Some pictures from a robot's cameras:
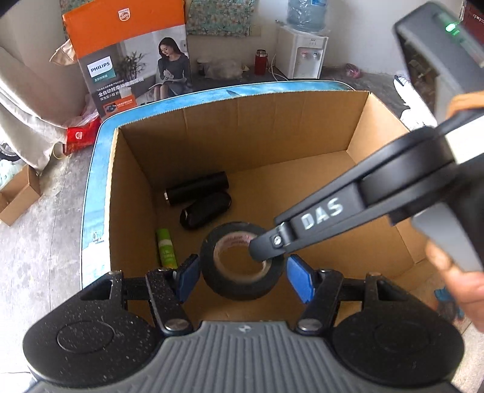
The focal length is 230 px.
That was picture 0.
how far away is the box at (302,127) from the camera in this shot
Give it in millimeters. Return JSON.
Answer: {"result_mm": 273}
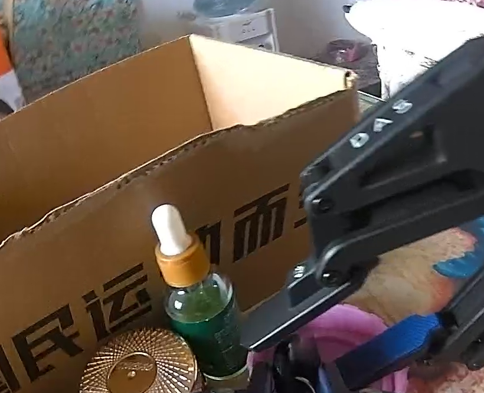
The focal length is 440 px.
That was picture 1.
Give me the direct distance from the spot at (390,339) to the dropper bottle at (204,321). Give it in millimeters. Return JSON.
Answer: {"result_mm": 83}
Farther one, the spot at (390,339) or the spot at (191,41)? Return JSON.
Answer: {"result": "spot at (191,41)"}
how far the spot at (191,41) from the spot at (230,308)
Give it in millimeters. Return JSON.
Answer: {"result_mm": 274}
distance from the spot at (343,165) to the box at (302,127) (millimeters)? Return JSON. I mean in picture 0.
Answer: {"result_mm": 95}
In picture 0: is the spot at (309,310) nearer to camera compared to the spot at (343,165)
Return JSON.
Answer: {"result": true}
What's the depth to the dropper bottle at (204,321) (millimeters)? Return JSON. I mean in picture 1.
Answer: {"result_mm": 193}
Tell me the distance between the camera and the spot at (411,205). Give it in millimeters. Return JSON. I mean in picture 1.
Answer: {"result_mm": 129}
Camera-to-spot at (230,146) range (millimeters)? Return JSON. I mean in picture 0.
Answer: {"result_mm": 267}
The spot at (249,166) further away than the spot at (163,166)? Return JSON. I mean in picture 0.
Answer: {"result": true}
